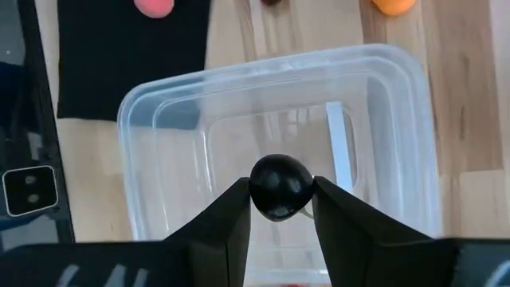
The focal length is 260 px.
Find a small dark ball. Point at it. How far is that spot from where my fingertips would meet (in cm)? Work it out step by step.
Where the fingertips would meet: pixel (284, 189), depth ≈ 10.9 cm
Small dark ball: pixel (280, 176), depth ≈ 10.1 cm
Ahead = object depth - fingertip depth = 10.1 - 10.9 = -0.8 cm
Right of the fingertips ≈ -0.2 cm
Down from the fingertips ≈ -0.6 cm
Distance = √(ahead² + right² + down²) = √((-0.8)² + (-0.2)² + (-0.6)²) = 1.0 cm
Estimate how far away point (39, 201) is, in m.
0.250
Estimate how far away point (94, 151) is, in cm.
26.9
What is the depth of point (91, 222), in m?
0.276
